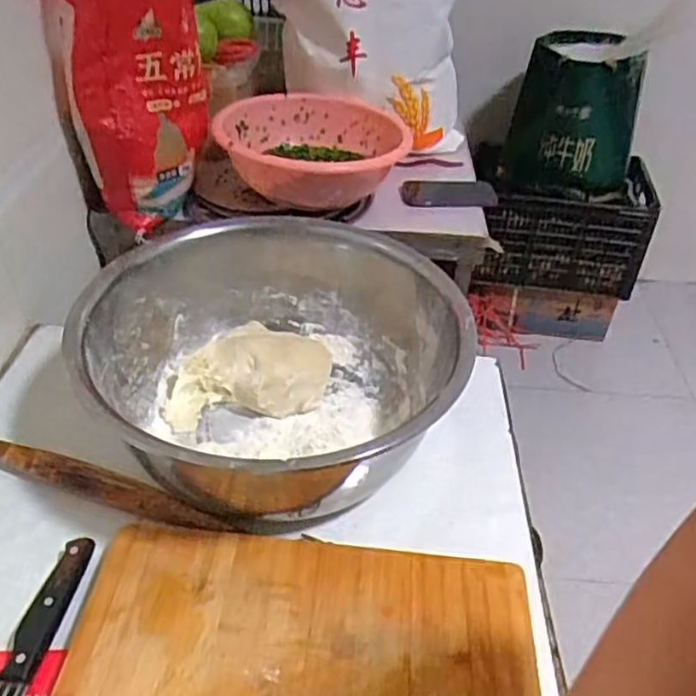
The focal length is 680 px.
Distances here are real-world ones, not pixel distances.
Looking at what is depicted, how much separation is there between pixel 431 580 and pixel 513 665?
0.095 m

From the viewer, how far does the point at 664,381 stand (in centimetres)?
196.5

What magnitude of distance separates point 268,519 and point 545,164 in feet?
4.866

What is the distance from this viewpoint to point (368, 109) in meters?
1.159

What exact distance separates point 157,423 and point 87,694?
31.1 cm

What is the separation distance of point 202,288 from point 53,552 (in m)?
0.355

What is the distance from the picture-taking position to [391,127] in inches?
43.87

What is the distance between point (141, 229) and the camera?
1.029 meters

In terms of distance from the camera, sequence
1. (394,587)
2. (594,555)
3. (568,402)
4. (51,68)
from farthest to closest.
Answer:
(568,402), (594,555), (51,68), (394,587)

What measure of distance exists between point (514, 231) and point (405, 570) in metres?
1.461

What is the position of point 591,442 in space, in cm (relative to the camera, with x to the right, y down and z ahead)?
(61.6, 23.9, 171.1)

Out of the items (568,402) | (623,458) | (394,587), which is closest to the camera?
(394,587)

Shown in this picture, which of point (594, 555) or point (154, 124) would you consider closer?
point (154, 124)

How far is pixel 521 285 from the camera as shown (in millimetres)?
2002

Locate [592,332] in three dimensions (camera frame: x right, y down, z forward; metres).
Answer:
(0.763, -0.049, 2.118)

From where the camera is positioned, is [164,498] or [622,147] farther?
[622,147]

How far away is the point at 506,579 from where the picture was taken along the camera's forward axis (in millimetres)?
602

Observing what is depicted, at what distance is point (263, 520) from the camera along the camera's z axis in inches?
24.97

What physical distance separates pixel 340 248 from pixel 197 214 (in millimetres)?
324

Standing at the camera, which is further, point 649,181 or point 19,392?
point 649,181

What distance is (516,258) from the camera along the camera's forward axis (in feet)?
6.339

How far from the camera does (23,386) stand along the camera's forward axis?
0.756m

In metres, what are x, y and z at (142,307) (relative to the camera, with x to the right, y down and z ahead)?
(-0.236, -0.046, 0.773)
